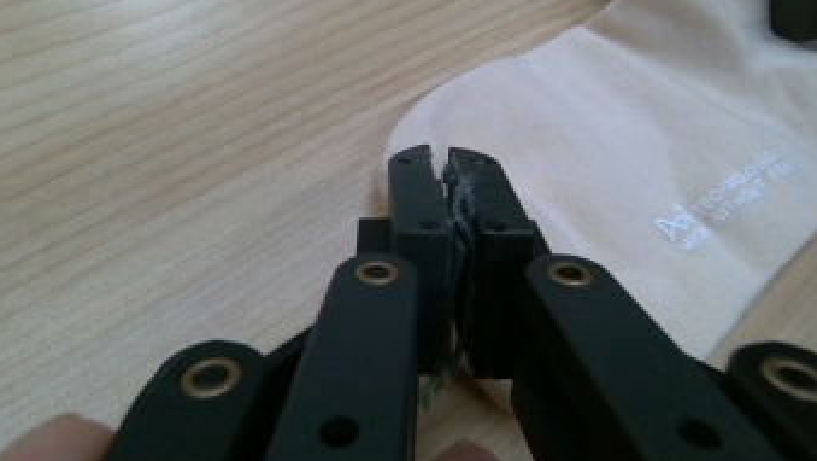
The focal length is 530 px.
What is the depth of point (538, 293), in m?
0.068
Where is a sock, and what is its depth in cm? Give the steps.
Location: (622, 136)
Opposite edges: (546, 44), (783, 264)
Span in pixels = √((783 − 546)² + (264 − 44)²) = 323 px
True span ≈ 8.3 cm
Depth = focal length × true span ÷ span in pixels = 530 × 8.3 ÷ 323 = 13.6 cm
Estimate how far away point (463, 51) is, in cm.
14.9
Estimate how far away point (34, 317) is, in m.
0.097
